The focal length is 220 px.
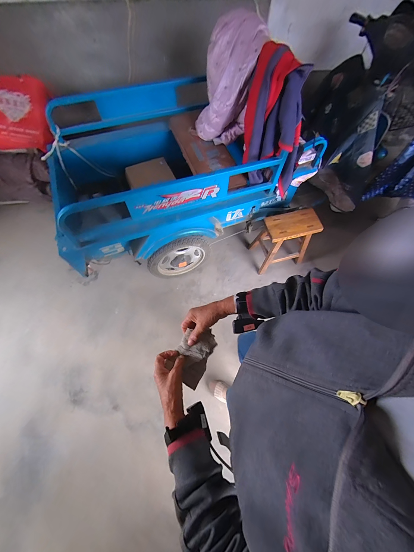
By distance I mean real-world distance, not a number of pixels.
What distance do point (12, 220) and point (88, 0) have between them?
1534mm

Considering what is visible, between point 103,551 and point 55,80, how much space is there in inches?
104.58

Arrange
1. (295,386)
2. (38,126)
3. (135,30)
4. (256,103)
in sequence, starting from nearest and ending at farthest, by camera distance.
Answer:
(295,386) → (256,103) → (135,30) → (38,126)

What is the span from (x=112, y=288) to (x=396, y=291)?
2133 millimetres

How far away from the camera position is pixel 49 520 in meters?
1.014

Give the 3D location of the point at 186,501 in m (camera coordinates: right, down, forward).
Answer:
(-0.030, 0.330, 0.316)

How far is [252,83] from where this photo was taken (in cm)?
87.4

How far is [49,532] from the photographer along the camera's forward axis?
3.272 feet

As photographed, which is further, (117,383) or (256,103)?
(117,383)

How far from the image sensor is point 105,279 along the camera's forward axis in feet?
4.992

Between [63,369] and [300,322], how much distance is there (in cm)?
149.0

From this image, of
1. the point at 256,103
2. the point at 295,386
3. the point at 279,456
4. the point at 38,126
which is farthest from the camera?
the point at 38,126

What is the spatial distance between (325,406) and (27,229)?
2.200 m

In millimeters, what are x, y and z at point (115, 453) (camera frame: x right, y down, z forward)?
(-479, 932, 1138)

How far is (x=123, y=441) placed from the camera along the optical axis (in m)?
1.158

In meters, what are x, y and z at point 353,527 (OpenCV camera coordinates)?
(0.079, 0.137, 0.118)

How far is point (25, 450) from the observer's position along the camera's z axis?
1113mm

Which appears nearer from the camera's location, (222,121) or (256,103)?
(256,103)

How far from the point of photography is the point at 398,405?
152 millimetres

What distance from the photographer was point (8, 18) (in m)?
1.219

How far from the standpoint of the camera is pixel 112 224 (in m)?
0.973

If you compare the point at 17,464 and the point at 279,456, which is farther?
the point at 17,464

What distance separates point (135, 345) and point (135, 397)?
28.5cm
